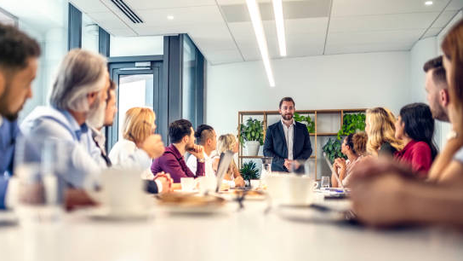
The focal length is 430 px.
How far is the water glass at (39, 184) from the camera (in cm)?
77.2
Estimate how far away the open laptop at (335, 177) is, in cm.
265.7
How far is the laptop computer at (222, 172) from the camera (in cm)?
199.7
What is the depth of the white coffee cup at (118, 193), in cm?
90.1
